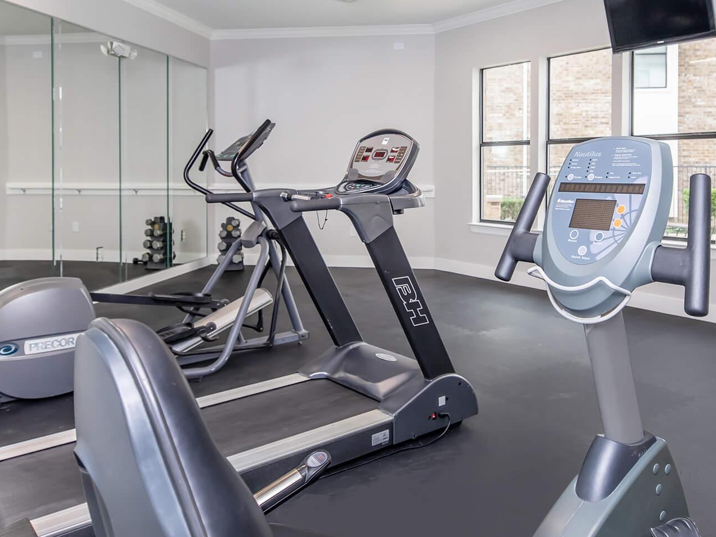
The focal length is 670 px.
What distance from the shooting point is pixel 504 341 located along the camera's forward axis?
15.6 feet

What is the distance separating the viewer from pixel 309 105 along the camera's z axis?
7936mm

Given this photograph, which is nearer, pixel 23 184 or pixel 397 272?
pixel 397 272

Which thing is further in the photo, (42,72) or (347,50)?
(347,50)

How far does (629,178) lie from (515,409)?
2258 millimetres

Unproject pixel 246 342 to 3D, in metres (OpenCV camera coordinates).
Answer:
(-0.74, 0.48, 4.46)

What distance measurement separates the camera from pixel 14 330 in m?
3.27

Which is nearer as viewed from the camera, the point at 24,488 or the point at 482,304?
the point at 24,488

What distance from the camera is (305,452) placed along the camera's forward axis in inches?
102

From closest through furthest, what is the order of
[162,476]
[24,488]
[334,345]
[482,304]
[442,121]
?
[162,476] < [24,488] < [334,345] < [482,304] < [442,121]

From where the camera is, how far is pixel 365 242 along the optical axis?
289 cm

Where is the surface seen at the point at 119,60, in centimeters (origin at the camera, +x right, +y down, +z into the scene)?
(-223, -195, 614)

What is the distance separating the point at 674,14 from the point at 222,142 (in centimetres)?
509

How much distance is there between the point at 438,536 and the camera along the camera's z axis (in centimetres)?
225

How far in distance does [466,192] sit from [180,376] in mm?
6929

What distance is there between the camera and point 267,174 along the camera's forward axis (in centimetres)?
806

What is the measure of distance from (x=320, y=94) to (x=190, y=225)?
219 centimetres

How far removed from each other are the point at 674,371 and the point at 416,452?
1990 mm

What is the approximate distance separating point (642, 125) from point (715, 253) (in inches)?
52.4

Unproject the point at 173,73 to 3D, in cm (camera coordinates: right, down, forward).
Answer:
(-201, -213, 712)

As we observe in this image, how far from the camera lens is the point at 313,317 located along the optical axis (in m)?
5.51

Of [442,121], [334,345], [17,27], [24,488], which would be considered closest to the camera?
[24,488]

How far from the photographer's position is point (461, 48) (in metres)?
7.32
